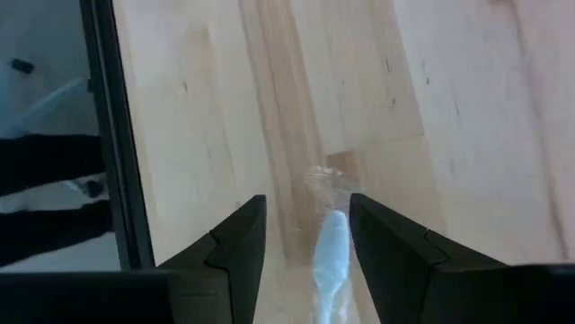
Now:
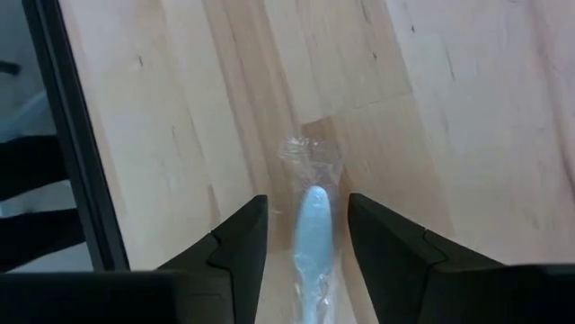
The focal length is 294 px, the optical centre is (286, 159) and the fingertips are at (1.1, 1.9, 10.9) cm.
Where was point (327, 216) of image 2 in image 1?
[346, 237]
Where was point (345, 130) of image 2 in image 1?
[365, 164]
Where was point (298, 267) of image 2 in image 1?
[316, 281]
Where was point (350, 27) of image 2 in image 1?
[374, 75]
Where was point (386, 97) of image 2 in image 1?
[402, 136]
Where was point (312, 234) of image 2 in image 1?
[330, 251]
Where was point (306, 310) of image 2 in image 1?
[321, 320]
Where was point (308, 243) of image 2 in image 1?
[326, 259]
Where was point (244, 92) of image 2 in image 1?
[277, 123]
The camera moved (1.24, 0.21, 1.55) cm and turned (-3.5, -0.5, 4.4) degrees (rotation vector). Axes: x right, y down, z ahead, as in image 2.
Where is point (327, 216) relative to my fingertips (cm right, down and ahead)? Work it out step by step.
In image 1: (346, 237)
Lens distortion: small
Corrected for the turn = (346, 237) rotated by (3.5, 0.5, -4.4) degrees = (353, 213)
Parallax in x = 353 - 327 = 26 px
Pixels from centre = 353 - 286 = 67 px
Depth = (focal length * move right - pixels from centre * move ahead) / parallax = (294 * 1.24 - 67 * 1.55) / 26 = (364.56 - 103.85) / 26 = 260.71 / 26 = 10.0 cm
Right of the camera = (x - centre x) * depth / focal length = (327 - 286) * 10.0 / 294 = 1.4 cm
Down from the camera = (y - centre y) * depth / focal length = (216 - 159) * 10.0 / 294 = 1.9 cm
From the fingertips = (right, down, depth) - fingertips = (1.4, 1.9, 10.0) - (1.1, 1.9, 10.9) = (0.3, 0.0, -0.9) cm
Between the fingers? yes
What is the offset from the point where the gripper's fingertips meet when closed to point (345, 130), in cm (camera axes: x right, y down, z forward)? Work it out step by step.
In image 1: (365, 164)
Lens distortion: small
Corrected for the turn = (365, 164) rotated by (3.5, 0.5, -4.4) degrees = (367, 140)
Parallax in x = 367 - 345 = 22 px
Pixels from centre = 367 - 286 = 81 px
Depth = (focal length * move right - pixels from centre * move ahead) / parallax = (294 * 1.24 - 81 * 1.55) / 22 = (364.56 - 125.55) / 22 = 239.01 / 22 = 10.9 cm
Right of the camera = (x - centre x) * depth / focal length = (345 - 286) * 10.9 / 294 = 2.2 cm
Down from the camera = (y - centre y) * depth / focal length = (130 - 159) * 10.9 / 294 = -1.1 cm
From the fingertips = (right, down, depth) - fingertips = (2.2, -1.1, 10.9) - (1.1, 1.9, 10.9) = (1.1, -3.0, 0.0) cm
Between the fingers? no
